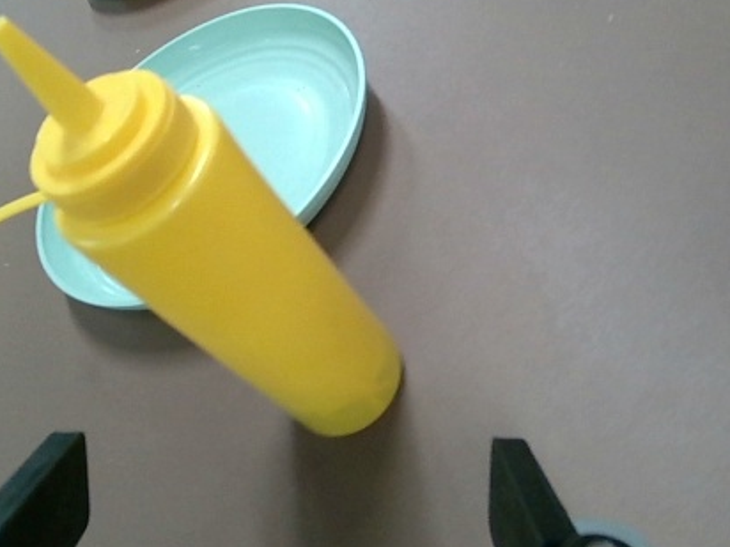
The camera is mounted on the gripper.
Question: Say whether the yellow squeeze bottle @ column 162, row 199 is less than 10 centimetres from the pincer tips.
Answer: Yes

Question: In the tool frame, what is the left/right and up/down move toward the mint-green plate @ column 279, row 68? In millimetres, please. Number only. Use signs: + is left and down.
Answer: [22, -110]

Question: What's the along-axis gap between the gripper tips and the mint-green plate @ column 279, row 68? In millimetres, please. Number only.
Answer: 243

